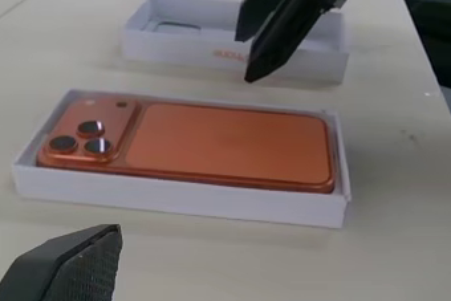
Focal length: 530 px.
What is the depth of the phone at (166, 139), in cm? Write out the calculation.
Physical size ≈ 15.7 cm
Opposite edges: (53, 128), (333, 156)
Apparent size = √((333 - 53)² + (156 - 128)²) = 281 px
Distance from the camera = focal length · physical size / apparent size = 530 · 15.7 / 281 = 29.6 cm
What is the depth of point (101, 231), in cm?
9.4
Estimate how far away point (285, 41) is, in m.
0.356
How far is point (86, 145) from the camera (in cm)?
27.6
